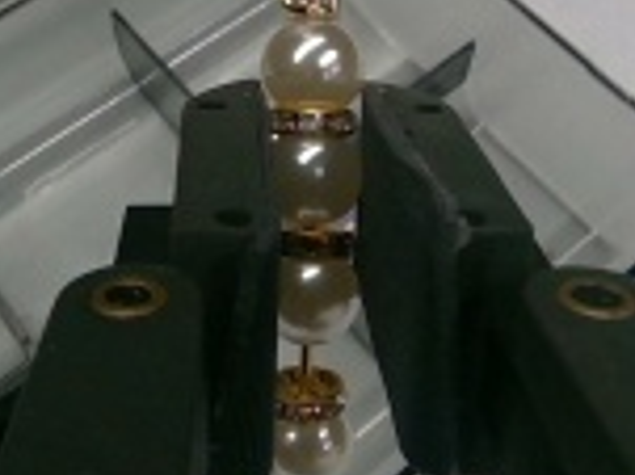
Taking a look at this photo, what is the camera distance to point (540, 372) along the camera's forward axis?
74mm

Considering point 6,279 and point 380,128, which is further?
point 6,279

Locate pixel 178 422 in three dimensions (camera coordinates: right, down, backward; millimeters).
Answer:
(-9, 12, -62)

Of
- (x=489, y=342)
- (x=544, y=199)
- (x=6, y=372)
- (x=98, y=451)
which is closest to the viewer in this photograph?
(x=98, y=451)

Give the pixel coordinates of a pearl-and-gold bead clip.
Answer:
[313, 73]

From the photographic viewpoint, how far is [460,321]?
0.281ft

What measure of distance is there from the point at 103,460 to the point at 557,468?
0.035 metres

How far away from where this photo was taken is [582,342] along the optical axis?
0.072 m

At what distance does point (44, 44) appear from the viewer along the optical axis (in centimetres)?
20.5

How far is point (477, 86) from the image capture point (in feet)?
0.714

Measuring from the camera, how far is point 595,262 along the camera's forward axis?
0.688ft

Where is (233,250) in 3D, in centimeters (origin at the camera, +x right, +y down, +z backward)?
(-0.8, 0.1, -8.1)

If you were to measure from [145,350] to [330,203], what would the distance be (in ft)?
0.154

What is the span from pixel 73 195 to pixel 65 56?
3.4 cm

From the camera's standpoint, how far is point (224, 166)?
0.093 meters

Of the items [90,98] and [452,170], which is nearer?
[452,170]

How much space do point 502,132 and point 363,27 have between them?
4.7cm

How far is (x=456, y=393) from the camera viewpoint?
0.087 metres
